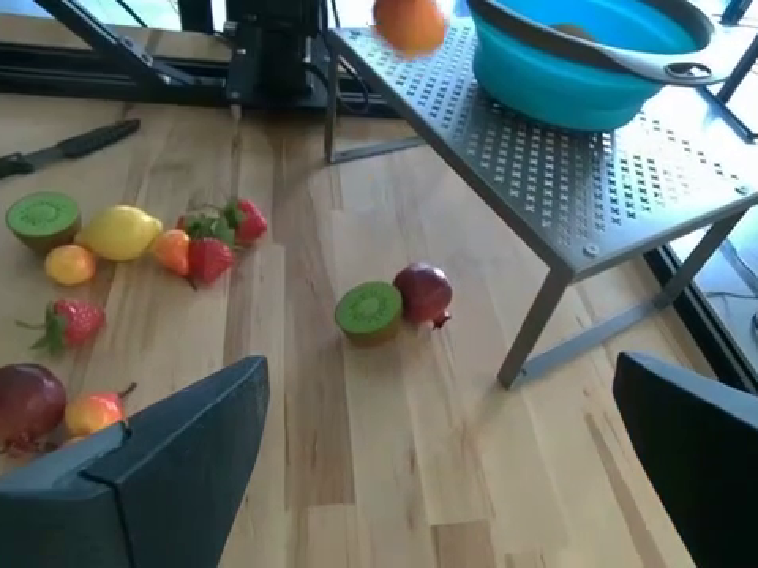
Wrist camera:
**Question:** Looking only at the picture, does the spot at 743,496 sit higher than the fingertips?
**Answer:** no

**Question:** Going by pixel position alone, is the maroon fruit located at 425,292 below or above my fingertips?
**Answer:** above

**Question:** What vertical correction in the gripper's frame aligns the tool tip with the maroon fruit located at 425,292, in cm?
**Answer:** down: 9.0

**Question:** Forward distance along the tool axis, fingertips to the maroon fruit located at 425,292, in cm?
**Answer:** 27.0

